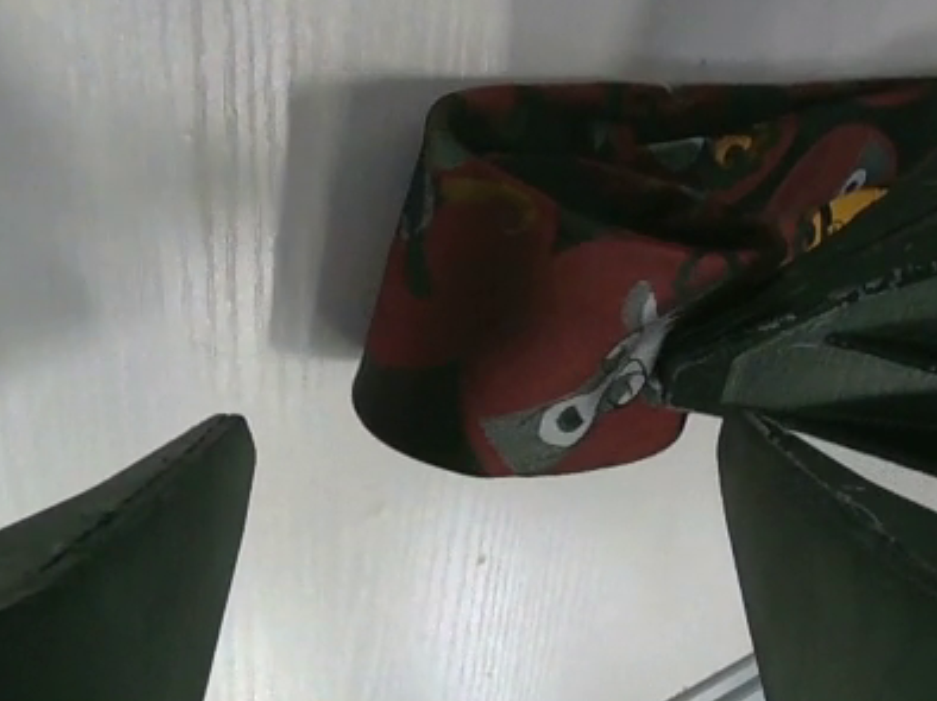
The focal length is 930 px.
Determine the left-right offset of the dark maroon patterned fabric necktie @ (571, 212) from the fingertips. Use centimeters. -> right by 1.7 cm
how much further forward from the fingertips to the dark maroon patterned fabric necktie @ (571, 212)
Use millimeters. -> 41 mm
